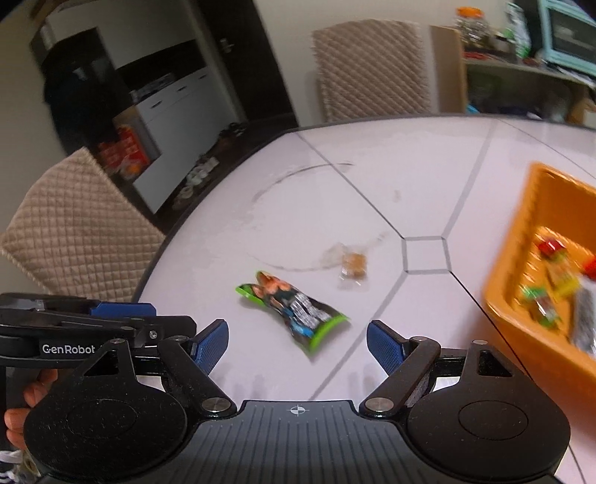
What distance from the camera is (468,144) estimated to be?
1.180 feet

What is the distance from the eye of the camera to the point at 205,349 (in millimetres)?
98

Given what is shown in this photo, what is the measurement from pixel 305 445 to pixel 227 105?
3242 millimetres

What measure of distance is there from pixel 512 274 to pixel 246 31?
308.7 cm

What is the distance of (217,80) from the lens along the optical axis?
8.116 feet

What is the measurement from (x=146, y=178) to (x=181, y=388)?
2187 mm

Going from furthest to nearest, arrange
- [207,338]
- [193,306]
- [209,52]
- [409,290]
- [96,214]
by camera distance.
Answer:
[209,52]
[96,214]
[193,306]
[409,290]
[207,338]

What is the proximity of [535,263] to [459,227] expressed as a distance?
0.308 feet

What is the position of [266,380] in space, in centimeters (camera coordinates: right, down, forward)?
(-2.6, 10.2, 21.5)

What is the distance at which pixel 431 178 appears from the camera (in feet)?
1.069

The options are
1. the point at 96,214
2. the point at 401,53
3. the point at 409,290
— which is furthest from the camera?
the point at 401,53

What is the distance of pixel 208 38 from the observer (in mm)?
2162

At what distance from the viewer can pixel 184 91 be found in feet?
6.809

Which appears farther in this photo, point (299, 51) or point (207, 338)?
point (299, 51)

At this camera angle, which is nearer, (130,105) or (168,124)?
(130,105)

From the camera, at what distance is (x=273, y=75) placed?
241.6cm

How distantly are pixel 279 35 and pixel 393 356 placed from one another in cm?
140.6

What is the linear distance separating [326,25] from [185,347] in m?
1.366

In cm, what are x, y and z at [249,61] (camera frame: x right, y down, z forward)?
(-51.3, -204.8, 235.8)

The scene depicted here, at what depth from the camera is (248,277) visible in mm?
300

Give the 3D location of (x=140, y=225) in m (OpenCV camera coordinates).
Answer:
(-0.525, -0.108, 0.815)

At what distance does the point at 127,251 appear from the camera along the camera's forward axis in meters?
0.792

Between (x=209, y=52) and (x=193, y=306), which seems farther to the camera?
(x=209, y=52)
